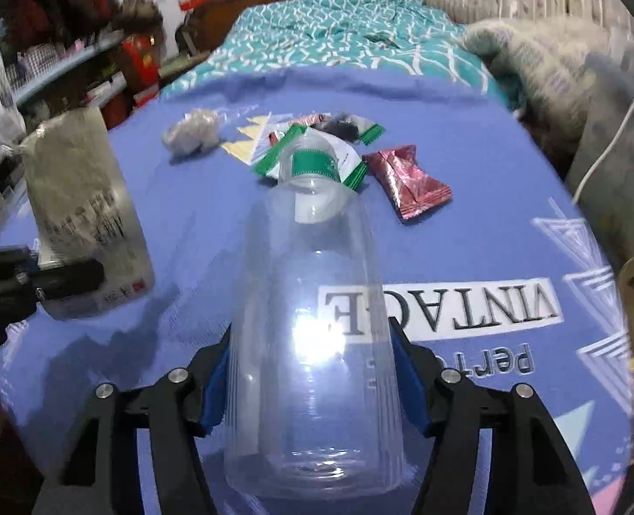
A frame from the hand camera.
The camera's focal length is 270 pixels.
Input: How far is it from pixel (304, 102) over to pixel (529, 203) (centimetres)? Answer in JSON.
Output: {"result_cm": 32.1}
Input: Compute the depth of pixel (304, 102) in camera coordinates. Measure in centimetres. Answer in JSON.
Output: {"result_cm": 34.6}
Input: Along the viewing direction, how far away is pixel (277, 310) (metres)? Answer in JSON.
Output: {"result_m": 0.087}
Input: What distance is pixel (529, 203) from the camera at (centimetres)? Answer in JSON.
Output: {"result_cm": 18.5}
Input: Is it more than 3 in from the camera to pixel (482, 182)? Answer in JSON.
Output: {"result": true}
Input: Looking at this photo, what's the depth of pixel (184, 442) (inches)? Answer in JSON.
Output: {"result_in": 1.8}
